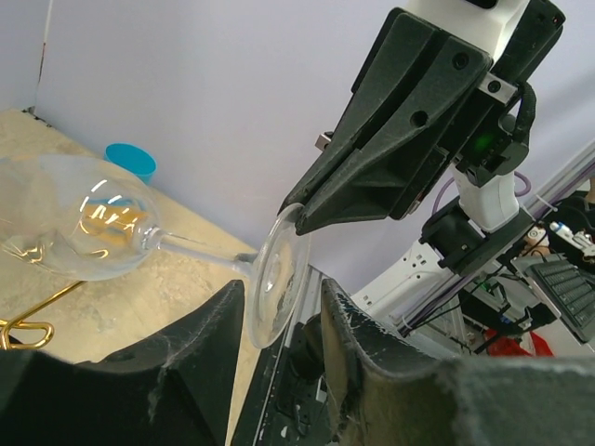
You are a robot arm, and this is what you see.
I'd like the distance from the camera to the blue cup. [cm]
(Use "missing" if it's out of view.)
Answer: 63.4 centimeters
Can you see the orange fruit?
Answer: no
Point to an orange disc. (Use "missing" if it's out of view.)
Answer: missing
